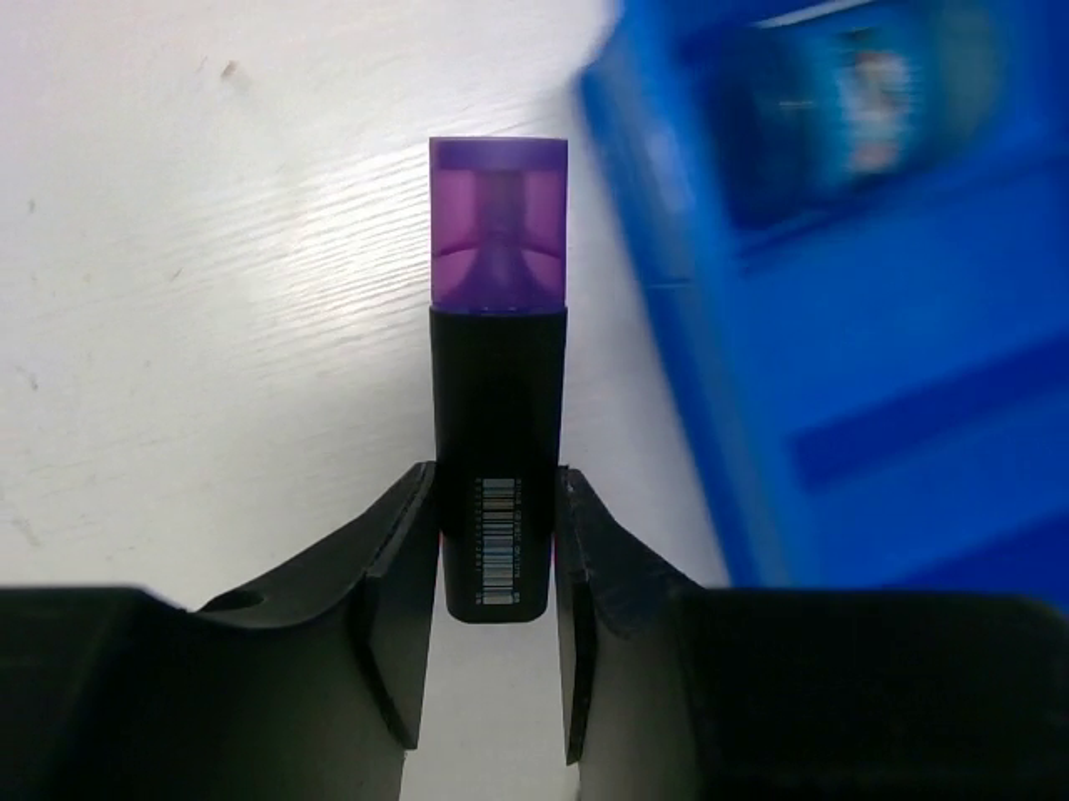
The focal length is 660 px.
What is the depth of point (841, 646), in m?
0.033
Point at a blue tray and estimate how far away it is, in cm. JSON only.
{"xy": [866, 354], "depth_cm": 28.3}
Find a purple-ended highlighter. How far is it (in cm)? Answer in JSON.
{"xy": [498, 191], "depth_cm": 11.6}
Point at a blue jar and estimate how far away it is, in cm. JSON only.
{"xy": [841, 95], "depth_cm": 20.0}
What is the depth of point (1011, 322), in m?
0.287
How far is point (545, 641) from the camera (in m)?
0.293
